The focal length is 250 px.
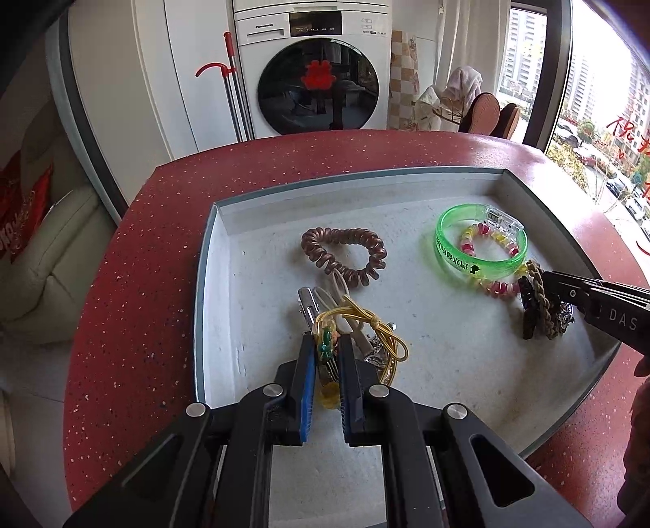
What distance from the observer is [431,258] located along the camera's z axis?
171 millimetres

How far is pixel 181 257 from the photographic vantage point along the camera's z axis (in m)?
0.191

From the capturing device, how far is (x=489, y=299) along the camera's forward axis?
5.81 inches

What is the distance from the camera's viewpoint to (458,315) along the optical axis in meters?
0.143

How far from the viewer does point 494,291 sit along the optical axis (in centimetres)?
14.8

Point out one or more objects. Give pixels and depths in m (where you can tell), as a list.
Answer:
- grey tray (366, 183): 0.191 m
- red worktop (134, 284): 0.177 m
- pink-yellow bead bracelet (484, 234)
- yellow elastic hair tie (366, 325)

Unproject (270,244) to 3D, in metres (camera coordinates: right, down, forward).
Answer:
(-0.044, -0.026, 0.186)

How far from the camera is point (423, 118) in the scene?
0.767 metres

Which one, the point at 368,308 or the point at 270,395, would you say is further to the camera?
the point at 368,308

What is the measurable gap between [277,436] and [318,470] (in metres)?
0.061

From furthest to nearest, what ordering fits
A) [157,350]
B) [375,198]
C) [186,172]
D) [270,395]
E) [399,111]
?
1. [399,111]
2. [186,172]
3. [375,198]
4. [157,350]
5. [270,395]

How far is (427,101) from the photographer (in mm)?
686

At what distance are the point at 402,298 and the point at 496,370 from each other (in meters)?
0.078

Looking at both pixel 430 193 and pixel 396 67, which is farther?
pixel 396 67

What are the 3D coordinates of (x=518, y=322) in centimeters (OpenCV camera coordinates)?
(13.2, 3.1, 13.5)

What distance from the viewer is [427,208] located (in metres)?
0.206

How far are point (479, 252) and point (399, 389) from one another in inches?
5.00

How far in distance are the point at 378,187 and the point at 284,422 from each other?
184 mm
